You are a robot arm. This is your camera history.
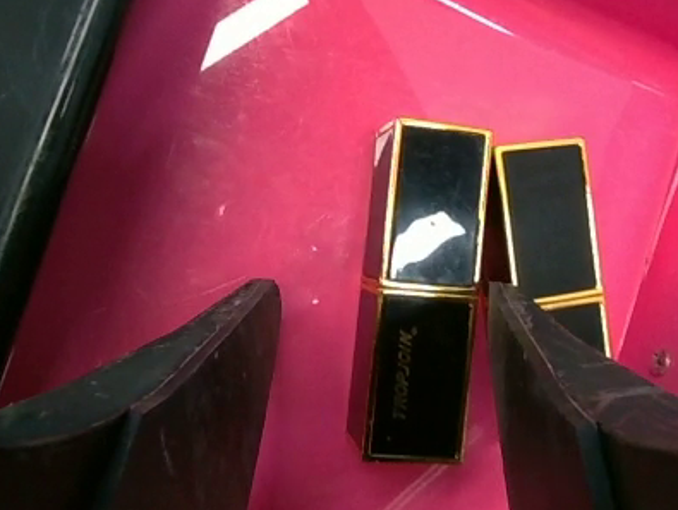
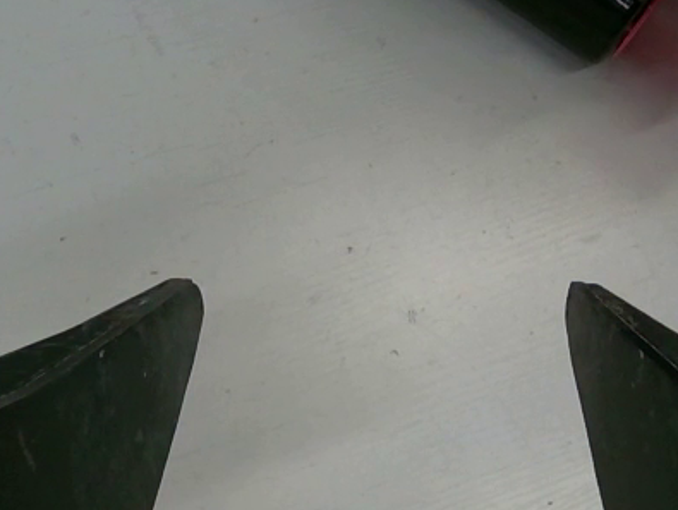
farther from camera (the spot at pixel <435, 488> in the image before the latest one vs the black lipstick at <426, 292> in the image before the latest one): the spot at pixel <435, 488> in the image before the latest one
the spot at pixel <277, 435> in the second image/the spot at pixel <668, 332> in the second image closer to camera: the spot at pixel <668, 332> in the second image
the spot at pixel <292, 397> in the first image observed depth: 16.3 centimeters
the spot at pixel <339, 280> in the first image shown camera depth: 16.3 centimeters
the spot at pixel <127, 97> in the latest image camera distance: 35.5 centimeters
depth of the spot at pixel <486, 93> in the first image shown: 16.4 centimeters
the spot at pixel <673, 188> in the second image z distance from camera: 34.7 centimeters
